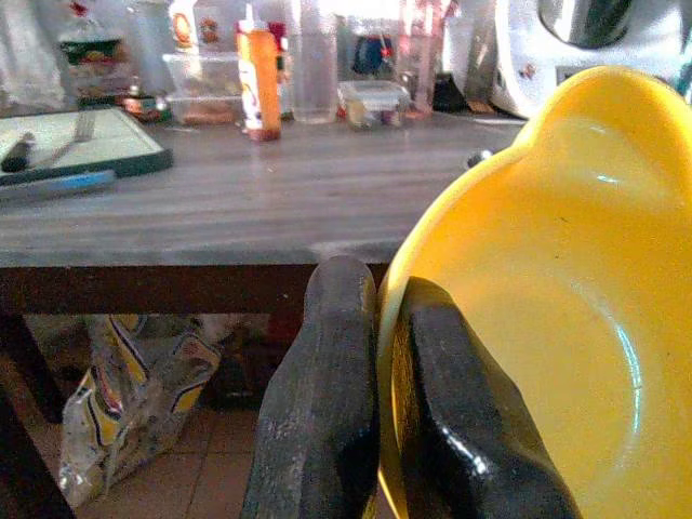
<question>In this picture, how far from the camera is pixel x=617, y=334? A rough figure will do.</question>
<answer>About 140 mm</answer>
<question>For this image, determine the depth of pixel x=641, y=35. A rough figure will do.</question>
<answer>About 722 mm</answer>
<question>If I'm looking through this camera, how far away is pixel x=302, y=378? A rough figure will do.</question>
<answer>About 63 mm</answer>
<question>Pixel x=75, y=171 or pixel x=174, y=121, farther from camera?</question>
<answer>Pixel x=174, y=121</answer>
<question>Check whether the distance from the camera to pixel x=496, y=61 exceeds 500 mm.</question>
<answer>Yes</answer>
